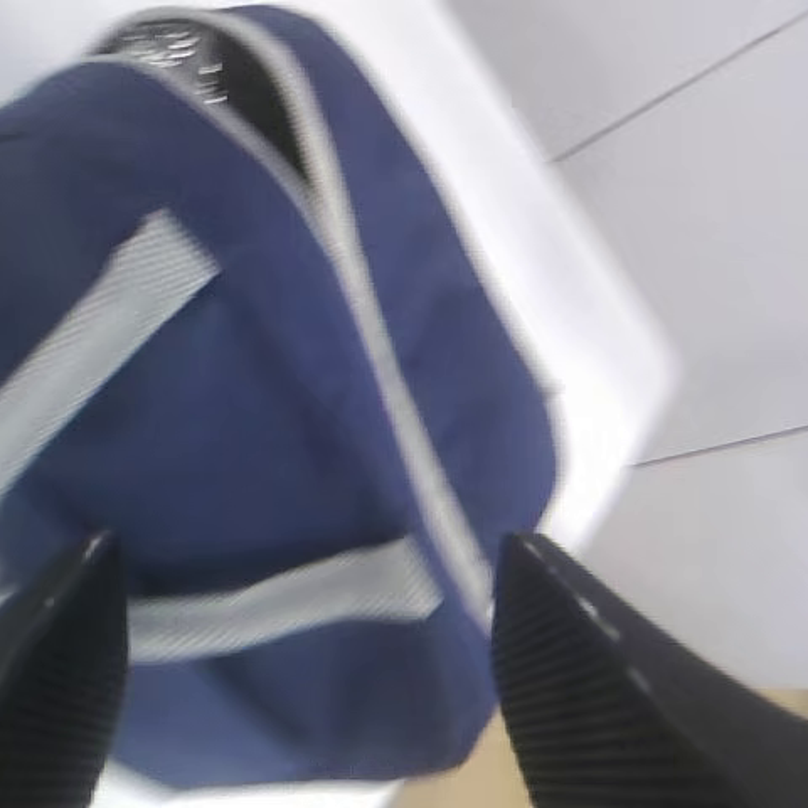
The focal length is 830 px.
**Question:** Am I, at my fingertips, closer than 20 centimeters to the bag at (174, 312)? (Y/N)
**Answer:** Y

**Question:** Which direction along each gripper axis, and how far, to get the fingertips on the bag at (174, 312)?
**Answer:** 3.0 centimeters left; 2.1 centimeters up; 7.4 centimeters forward

